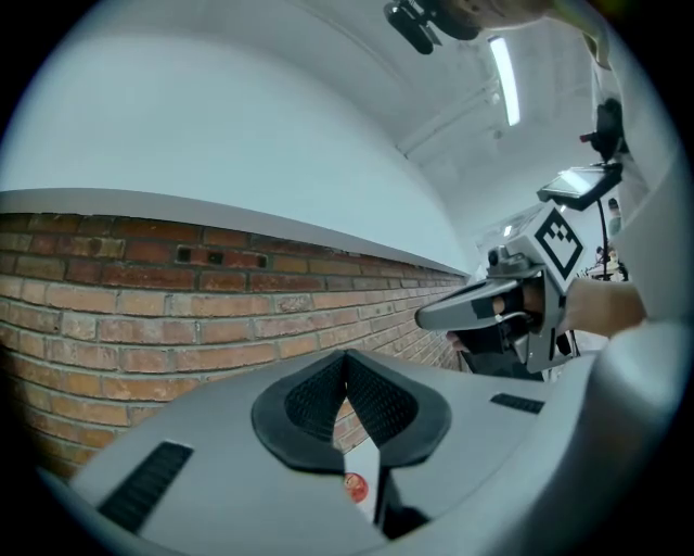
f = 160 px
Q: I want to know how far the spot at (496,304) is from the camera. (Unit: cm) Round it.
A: 11 centimetres.
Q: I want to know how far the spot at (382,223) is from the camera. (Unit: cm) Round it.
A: 61 centimetres.
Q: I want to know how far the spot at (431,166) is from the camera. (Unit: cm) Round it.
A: 215 centimetres.
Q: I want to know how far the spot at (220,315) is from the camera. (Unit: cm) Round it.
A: 30 centimetres.
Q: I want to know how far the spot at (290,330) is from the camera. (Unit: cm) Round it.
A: 40 centimetres.
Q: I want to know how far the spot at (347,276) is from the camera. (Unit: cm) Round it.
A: 60 centimetres.
